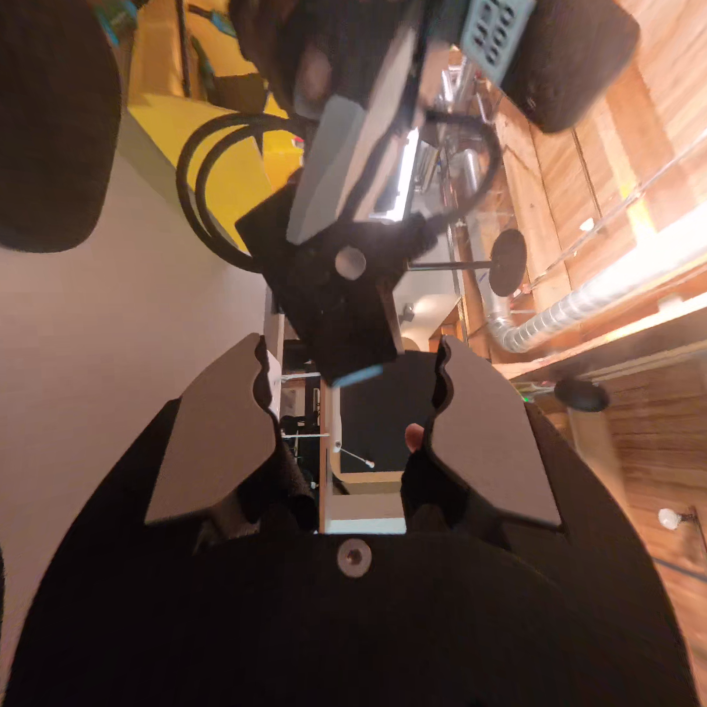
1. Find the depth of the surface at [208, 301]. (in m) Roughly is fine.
Depth: 0.40 metres.
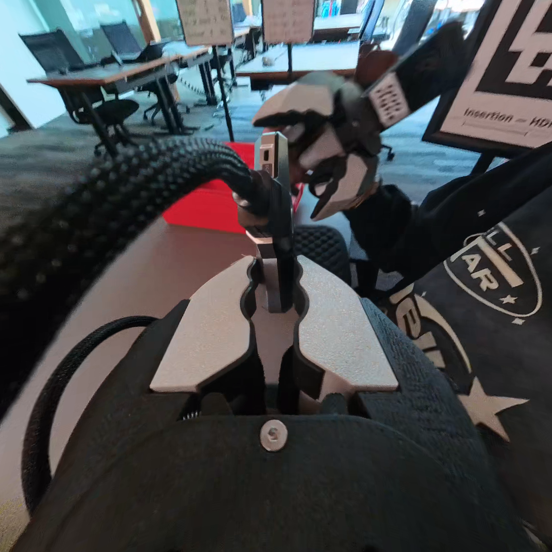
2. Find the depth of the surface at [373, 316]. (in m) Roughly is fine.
Depth: 0.08 metres.
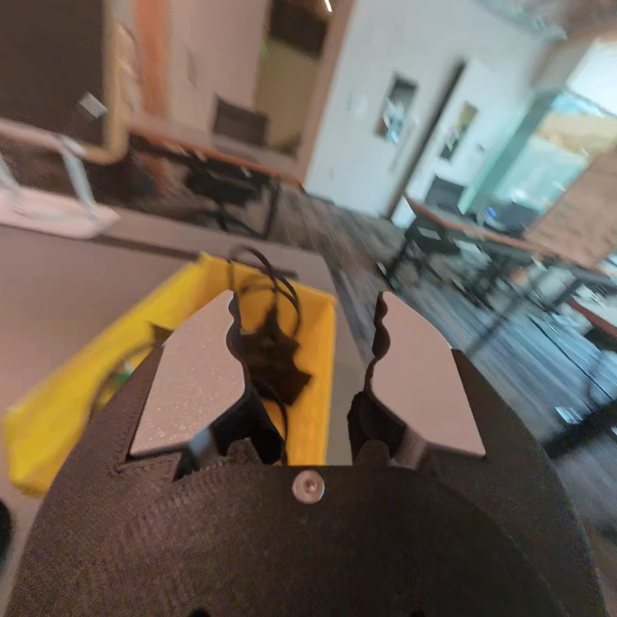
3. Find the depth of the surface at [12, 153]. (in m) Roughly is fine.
Depth: 2.40 metres.
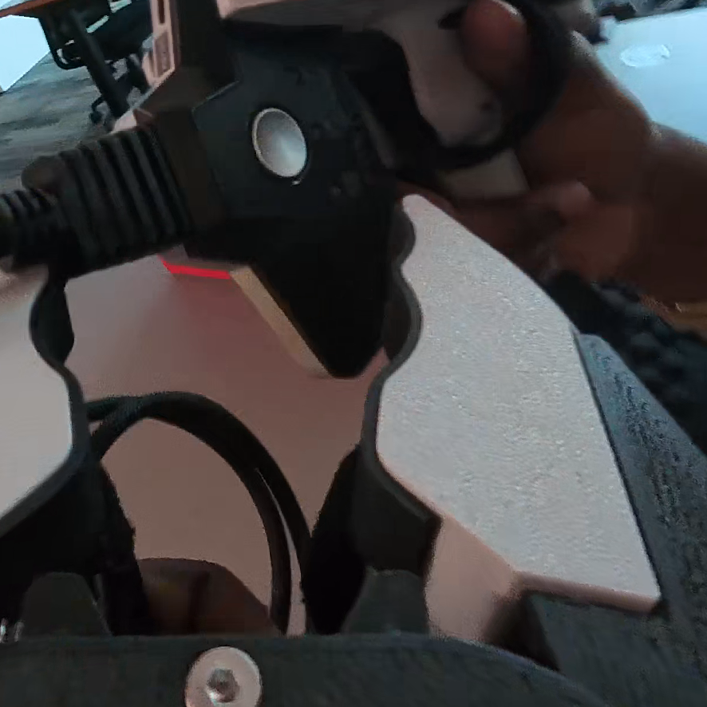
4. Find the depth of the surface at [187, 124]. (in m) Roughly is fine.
Depth: 0.10 metres.
